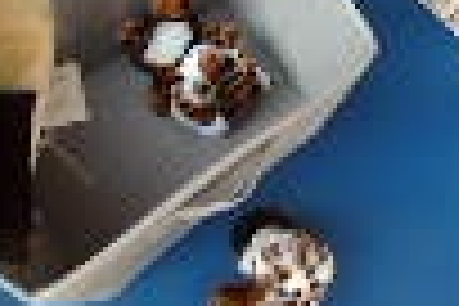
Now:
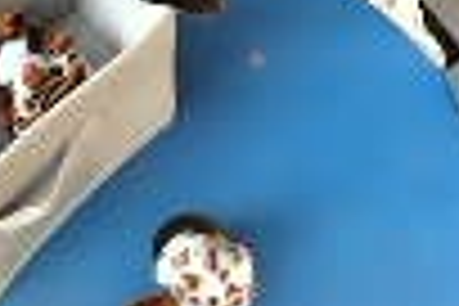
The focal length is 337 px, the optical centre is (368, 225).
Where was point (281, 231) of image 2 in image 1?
[352, 234]
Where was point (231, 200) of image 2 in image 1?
[310, 199]
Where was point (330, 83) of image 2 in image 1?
[404, 97]
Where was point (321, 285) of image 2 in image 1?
[383, 289]
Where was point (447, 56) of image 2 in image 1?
out of view
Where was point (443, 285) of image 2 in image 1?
out of view
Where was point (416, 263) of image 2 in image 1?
out of view
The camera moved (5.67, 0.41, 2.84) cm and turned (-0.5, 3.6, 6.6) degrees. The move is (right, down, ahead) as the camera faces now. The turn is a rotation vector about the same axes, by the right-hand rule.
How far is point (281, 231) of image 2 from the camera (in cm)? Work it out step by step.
Same point in image 1: (352, 234)
Lens distortion: small
With the camera's turn undone = (352, 234) rotated by (0.5, -3.6, -6.6) degrees = (332, 234)
Disparity in x = 332 - 281 = 51 px
Pixels from centre = 332 - 368 = -36 px
Depth = (focal length * move right - pixels from centre * move ahead) / disparity = (337 * 5.67 - (-36) * 2.84) / 51 = (1910.79 - (-102.24)) / 51 = 2013.03 / 51 = 39.5 cm
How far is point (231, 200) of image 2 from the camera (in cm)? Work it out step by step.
Same point in image 1: (310, 199)
Lens distortion: too large to triangulate
Estimated depth ≈ 36.4 cm
